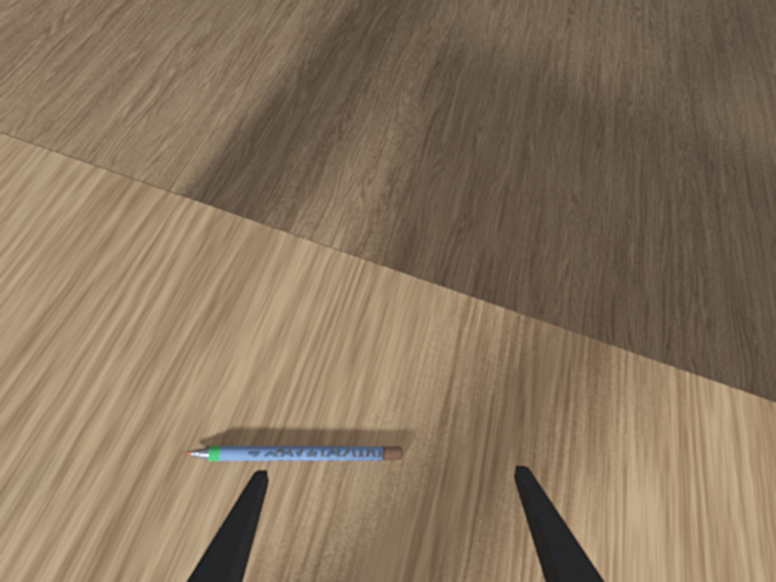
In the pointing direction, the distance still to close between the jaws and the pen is 11cm.
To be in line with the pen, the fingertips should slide 5cm left.
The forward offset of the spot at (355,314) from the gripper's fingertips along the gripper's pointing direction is 20cm.
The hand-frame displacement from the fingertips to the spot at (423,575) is 2cm right, 17cm down and 7cm forward.
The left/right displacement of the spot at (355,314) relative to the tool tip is 2cm left.
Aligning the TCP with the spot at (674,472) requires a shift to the right.
